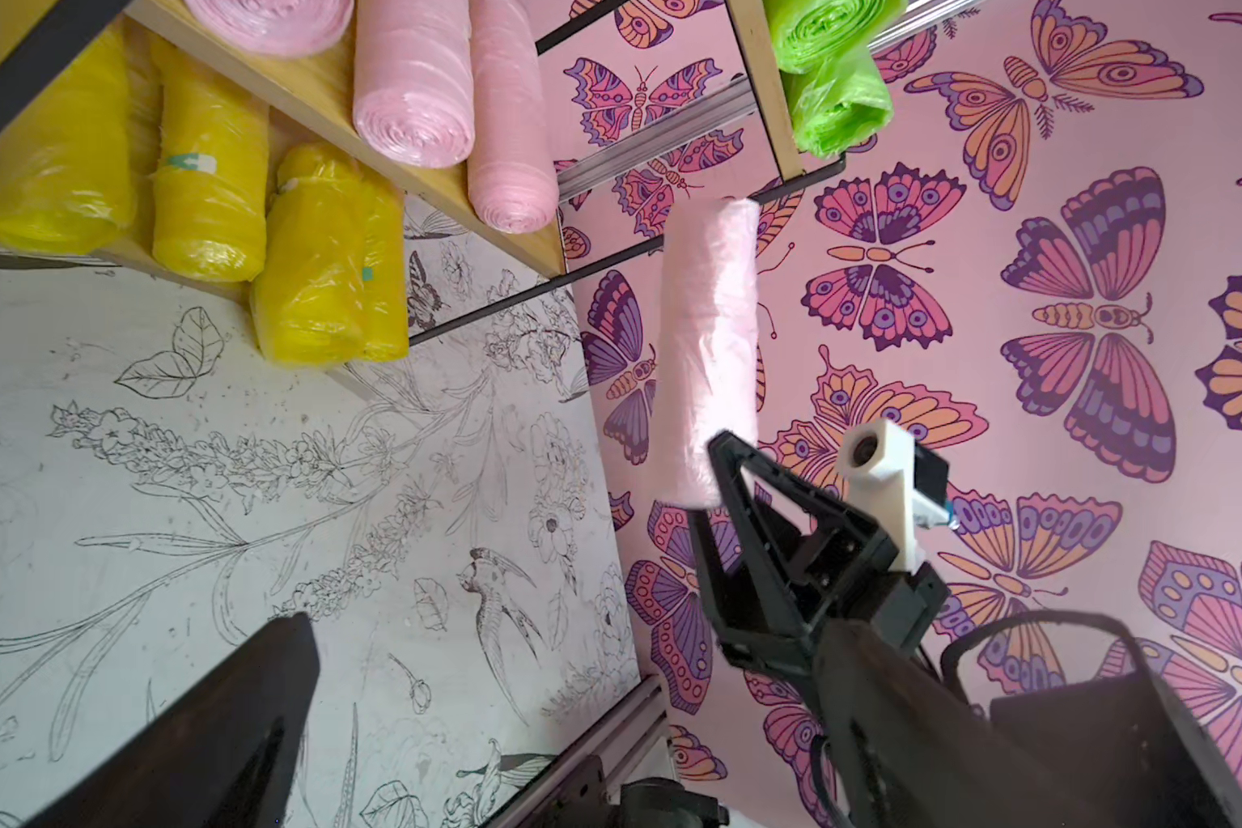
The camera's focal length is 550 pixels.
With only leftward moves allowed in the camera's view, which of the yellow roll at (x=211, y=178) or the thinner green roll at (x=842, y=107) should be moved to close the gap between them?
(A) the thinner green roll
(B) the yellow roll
(A)

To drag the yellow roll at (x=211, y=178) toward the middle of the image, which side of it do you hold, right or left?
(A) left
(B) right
(B)

